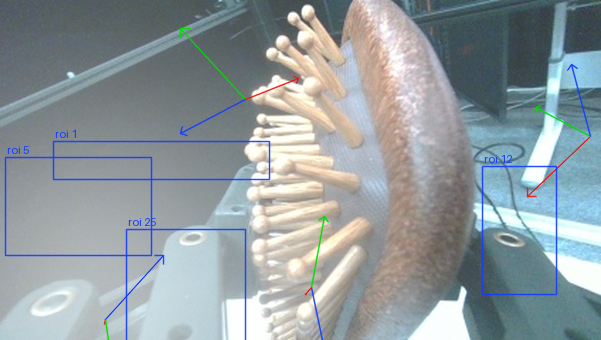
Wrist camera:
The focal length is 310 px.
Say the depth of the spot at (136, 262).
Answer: 1156 millimetres
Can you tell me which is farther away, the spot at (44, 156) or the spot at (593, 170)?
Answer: the spot at (593, 170)
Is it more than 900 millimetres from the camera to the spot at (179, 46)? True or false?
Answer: true
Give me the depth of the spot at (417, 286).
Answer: 54 millimetres
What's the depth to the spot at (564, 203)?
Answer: 1123 millimetres
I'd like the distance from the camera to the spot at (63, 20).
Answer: 899 millimetres
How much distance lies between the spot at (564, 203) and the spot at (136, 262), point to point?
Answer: 1605 millimetres
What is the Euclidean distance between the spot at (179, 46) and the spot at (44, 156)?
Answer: 573 millimetres
